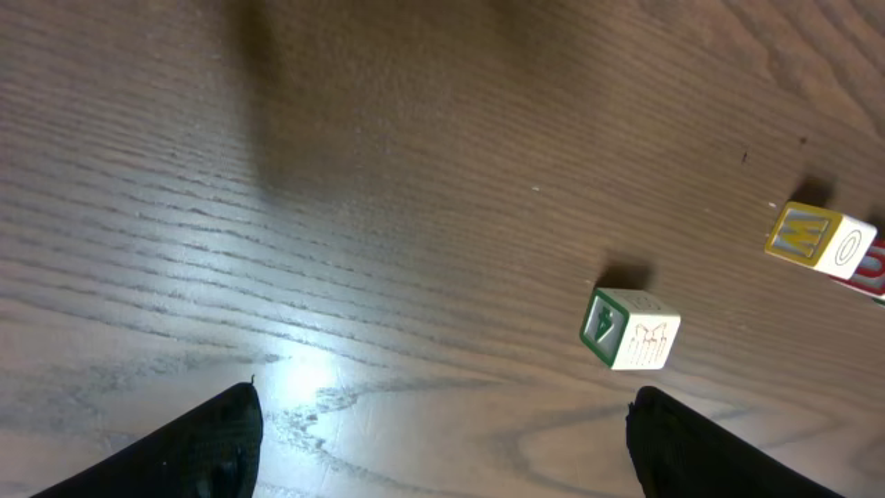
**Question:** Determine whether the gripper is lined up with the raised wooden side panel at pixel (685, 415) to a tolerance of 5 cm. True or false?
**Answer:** No raised wooden side panel in this image.

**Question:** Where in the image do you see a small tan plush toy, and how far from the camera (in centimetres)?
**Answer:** Not visible.

**Question:** How far should the hand move laterally to line up with the block at pixel (629, 328)? In centimetres, please. A rough figure will do. Positive means right.
**Answer:** 8

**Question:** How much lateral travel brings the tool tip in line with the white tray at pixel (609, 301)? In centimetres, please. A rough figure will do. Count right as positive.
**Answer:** No white tray visible.

